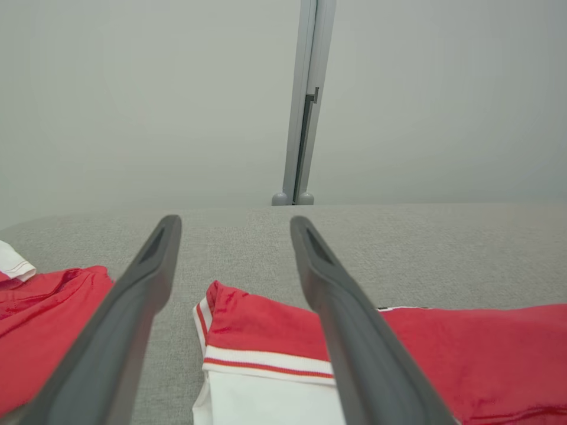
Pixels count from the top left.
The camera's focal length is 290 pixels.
(1) When you look at this picture and think about how far things are from the camera, which would you say is nearer, the spot at pixel column 492, row 77 or the spot at pixel column 40, row 399?
Solution: The spot at pixel column 40, row 399.
(2) When you look at this picture and think about how far things are from the camera, which would you say is nearer, the spot at pixel column 485, row 145 or the spot at pixel column 512, row 258?
Solution: The spot at pixel column 512, row 258.
(3) When you look at this picture and think about how far things are from the camera, which would you say is nearer, the spot at pixel column 431, row 162 or the spot at pixel column 168, row 126?
Solution: The spot at pixel column 168, row 126.
(4) Report the depth value at the spot at pixel column 59, row 103. Give it in cm.
Solution: 56.2 centimeters.
(5) how far apart the spot at pixel column 40, row 399 and the spot at pixel column 512, row 258
Give it in cm.
Solution: 44.8 centimeters.
